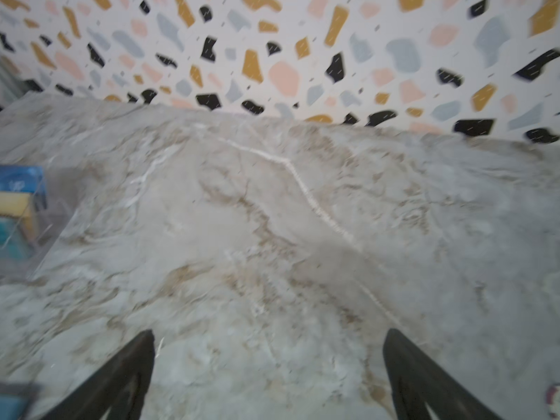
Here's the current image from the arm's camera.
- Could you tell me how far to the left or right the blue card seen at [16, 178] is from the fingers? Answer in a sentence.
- To be in line with the blue card seen at [16, 178], the fingertips should slide 34.3 cm left.
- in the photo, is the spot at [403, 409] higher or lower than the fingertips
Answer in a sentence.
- The spot at [403, 409] is lower in the photo.
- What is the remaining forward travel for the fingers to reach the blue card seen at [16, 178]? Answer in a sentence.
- Measured along the approach axis, the fingertips are short of the blue card seen at [16, 178] by 23.4 cm.
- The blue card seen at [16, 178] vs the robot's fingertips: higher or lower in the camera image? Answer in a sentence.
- The blue card seen at [16, 178] is higher in the camera image.
